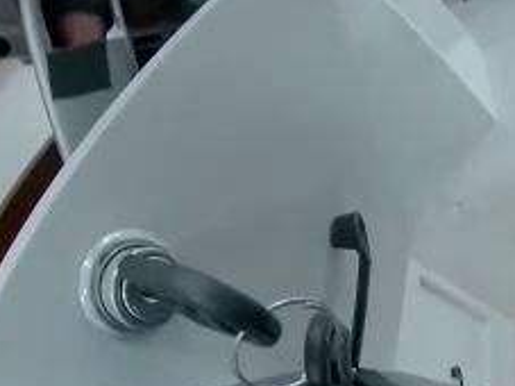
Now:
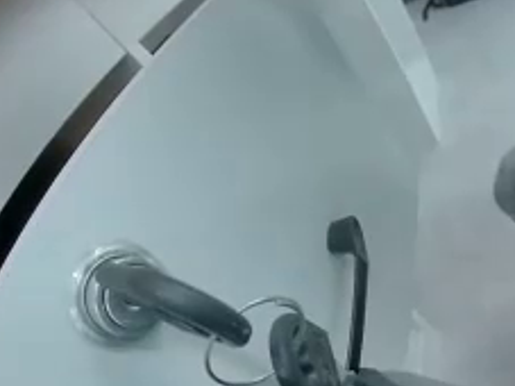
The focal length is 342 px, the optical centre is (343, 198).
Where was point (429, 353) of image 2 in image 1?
[501, 346]
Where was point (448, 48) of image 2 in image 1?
[489, 21]
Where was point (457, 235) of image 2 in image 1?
out of view
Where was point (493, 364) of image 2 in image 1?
out of view
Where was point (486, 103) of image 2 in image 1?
out of view
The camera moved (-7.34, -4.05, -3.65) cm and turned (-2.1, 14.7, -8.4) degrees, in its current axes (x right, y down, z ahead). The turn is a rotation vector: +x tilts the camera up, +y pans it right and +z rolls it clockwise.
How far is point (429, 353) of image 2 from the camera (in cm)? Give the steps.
In image 1: (501, 346)
Lens distortion: too large to triangulate
Depth by eye: about 61.6 cm
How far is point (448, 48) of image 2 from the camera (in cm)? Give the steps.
In image 1: (489, 21)
Lens distortion: too large to triangulate
Depth by eye: about 119.3 cm
